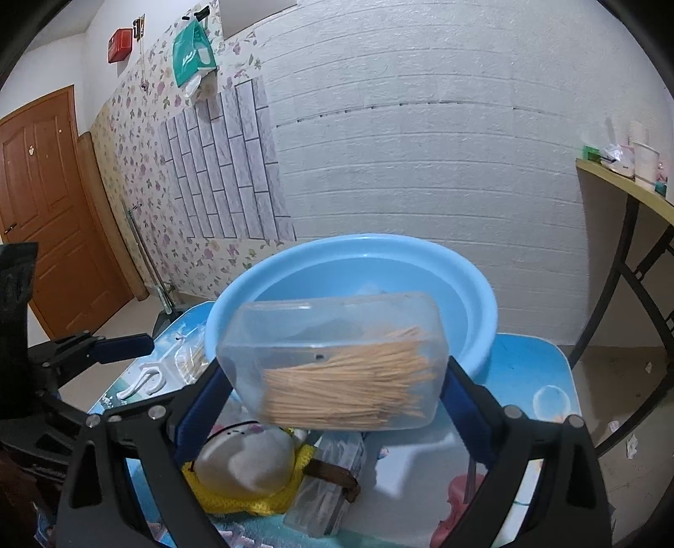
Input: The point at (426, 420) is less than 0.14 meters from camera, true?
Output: Yes.
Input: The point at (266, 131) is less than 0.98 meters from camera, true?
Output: Yes.
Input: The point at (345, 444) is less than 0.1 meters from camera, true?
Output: No.
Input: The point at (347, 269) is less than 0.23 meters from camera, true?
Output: No.
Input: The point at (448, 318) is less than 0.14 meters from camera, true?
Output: No.
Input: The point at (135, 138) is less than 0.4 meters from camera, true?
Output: No.
